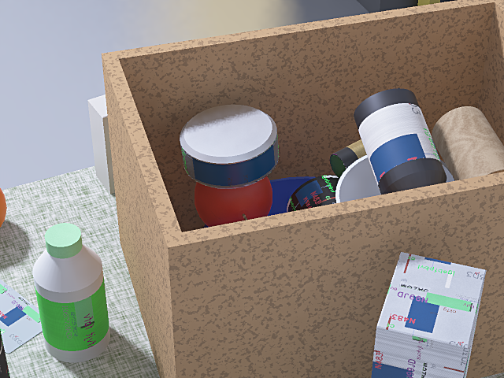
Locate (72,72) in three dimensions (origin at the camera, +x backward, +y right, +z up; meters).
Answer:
(-2.562, -0.418, 0.271)

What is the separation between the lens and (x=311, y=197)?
966 millimetres

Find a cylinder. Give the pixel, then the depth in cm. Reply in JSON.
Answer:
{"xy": [468, 143], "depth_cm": 89.1}

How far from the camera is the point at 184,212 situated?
107.2cm

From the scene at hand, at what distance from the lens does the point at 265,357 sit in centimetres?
85.7

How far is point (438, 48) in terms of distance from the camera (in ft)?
3.40

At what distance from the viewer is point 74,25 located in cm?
272.7

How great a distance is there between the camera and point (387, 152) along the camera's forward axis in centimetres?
87.8

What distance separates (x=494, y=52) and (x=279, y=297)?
368mm

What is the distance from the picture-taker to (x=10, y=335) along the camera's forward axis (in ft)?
3.25

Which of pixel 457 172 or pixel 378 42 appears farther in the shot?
pixel 378 42

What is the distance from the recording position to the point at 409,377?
76.3 cm

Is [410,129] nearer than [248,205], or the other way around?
[410,129]

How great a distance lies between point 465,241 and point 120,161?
30.5 centimetres

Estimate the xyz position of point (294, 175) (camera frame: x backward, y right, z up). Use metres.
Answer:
(-1.083, 0.042, 0.014)

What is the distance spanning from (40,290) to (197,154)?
17.5 centimetres

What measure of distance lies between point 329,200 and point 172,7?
6.299ft

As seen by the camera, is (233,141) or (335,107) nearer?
(233,141)
